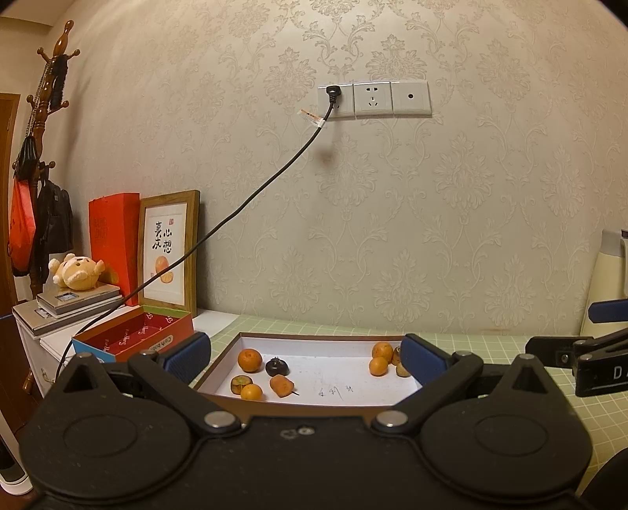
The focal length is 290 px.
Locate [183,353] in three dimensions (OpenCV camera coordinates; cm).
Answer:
(-5.4, 3.8, 11.5)

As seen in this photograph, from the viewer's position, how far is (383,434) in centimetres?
5.6

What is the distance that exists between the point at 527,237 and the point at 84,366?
740mm

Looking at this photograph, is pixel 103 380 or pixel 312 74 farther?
pixel 312 74

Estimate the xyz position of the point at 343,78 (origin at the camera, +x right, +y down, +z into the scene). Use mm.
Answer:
(85, -455, 598)

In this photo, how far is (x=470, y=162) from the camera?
547 mm

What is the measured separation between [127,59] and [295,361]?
1.33 metres

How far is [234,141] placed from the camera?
0.72m

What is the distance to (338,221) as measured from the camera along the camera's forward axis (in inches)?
26.60

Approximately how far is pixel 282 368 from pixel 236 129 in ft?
2.02

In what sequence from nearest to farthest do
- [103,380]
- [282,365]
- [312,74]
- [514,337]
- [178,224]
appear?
[103,380] → [282,365] → [514,337] → [312,74] → [178,224]

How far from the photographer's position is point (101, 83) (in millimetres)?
901

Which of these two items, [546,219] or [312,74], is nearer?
[546,219]

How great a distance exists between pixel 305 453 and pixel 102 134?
1.39 m

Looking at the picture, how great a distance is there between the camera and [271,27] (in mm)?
623

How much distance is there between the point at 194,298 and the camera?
765 millimetres

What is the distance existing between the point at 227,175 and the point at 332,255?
35.8 cm

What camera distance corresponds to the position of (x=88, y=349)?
42.8 cm

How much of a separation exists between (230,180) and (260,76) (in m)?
0.30

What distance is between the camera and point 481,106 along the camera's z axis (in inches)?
19.96

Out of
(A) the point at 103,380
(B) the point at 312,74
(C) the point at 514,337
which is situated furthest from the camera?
(B) the point at 312,74

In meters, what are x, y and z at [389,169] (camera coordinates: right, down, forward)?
(0.182, -0.218, 0.614)

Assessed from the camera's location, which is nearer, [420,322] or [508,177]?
[508,177]
